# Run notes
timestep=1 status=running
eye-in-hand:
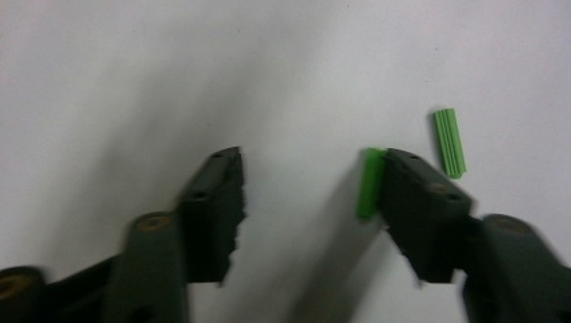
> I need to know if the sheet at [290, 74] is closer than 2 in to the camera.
No
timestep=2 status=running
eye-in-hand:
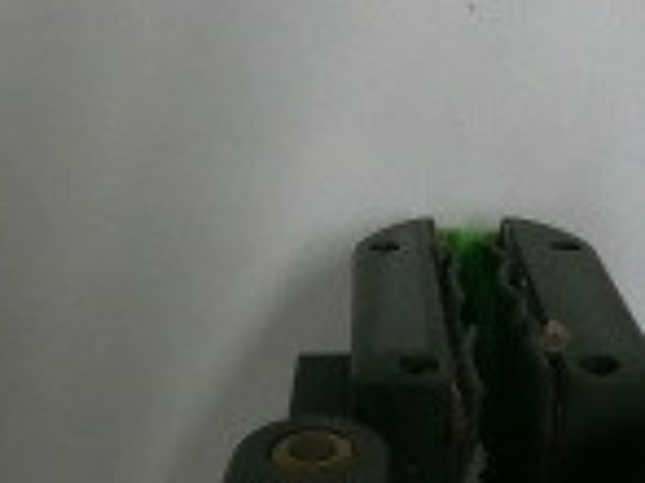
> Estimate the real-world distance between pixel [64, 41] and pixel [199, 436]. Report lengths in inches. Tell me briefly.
About 1.9 in.
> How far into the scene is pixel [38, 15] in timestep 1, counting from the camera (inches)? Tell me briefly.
Close to 4.3 in.
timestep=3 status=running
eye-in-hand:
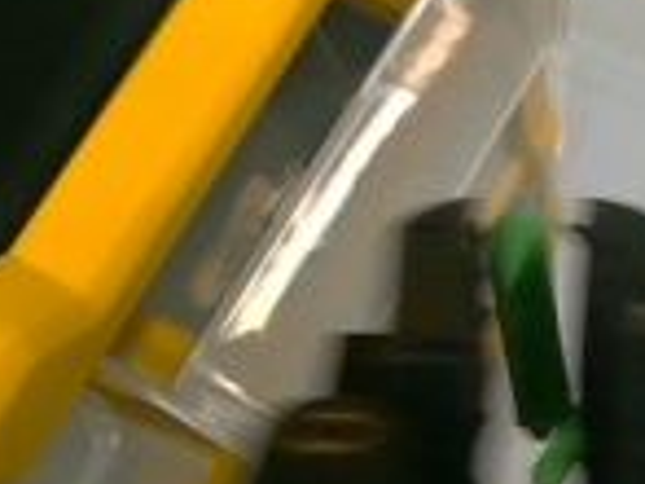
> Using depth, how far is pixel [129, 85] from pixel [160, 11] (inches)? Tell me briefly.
About 0.5 in apart.
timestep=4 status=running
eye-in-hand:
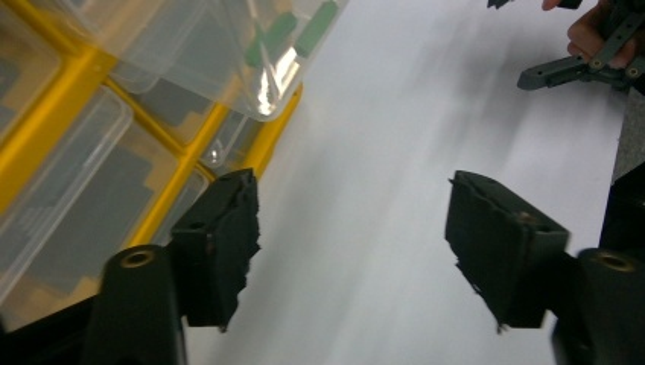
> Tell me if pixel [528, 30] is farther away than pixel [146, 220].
Yes
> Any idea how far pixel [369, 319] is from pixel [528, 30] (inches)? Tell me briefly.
Straight line: 14.8 in.
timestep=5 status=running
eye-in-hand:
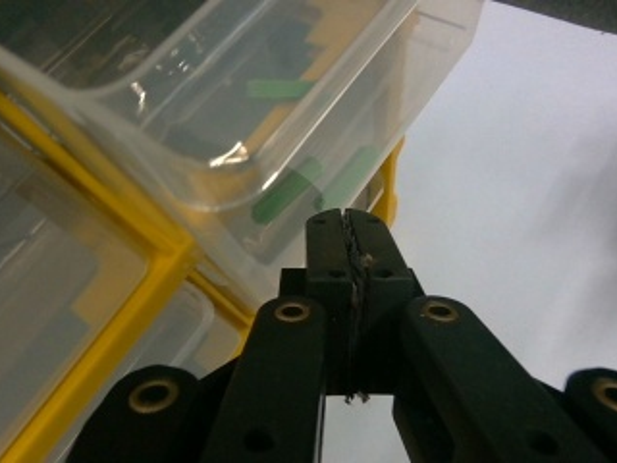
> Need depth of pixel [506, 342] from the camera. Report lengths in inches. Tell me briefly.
Pixel [506, 342] sits about 11.9 in away.
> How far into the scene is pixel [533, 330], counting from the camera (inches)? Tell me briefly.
12.0 in from the camera.
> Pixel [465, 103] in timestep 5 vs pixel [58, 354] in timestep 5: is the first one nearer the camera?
No
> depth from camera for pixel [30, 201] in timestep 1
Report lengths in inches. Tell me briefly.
The camera is 4.1 in from pixel [30, 201] in timestep 1.
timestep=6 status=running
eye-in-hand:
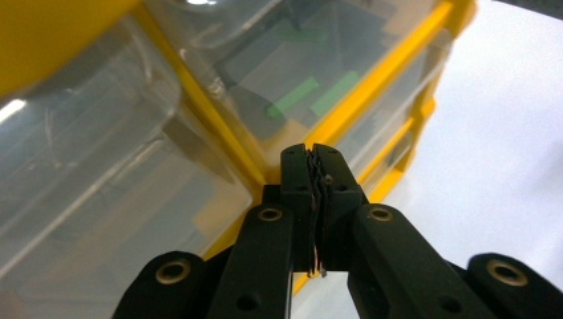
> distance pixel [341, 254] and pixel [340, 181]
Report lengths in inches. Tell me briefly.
Best guess: 0.8 in.
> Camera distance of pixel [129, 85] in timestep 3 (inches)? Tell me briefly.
Looks like 5.4 in.
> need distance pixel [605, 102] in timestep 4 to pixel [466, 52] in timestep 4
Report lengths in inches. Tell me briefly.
It comes to 6.1 in.
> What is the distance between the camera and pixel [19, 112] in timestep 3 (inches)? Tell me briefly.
Roughly 5.5 in from the viewpoint.
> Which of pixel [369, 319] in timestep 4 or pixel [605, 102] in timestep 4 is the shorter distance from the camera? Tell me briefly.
Pixel [369, 319] in timestep 4 sits closer.
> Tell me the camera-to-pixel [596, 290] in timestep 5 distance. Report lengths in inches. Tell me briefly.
It's roughly 12.2 in from the lens.
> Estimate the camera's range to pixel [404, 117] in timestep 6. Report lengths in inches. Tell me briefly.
About 7.8 in from the camera.
